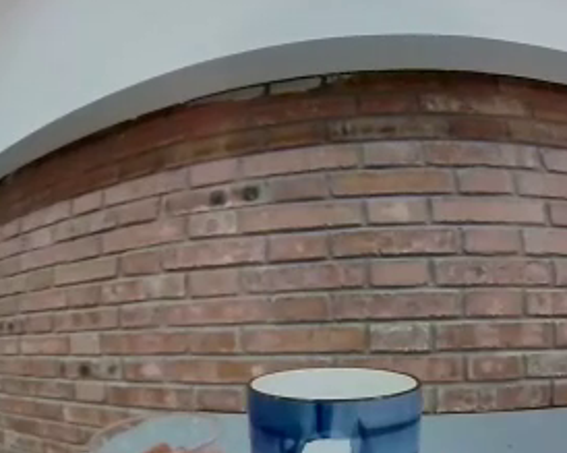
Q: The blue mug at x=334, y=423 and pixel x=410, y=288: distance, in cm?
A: 47.4 cm
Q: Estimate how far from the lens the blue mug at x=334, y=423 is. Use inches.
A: 3.7 in
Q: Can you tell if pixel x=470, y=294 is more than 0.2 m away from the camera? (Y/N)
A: Y
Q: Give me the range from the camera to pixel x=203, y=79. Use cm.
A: 63.7 cm
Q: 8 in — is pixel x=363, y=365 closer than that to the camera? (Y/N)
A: N
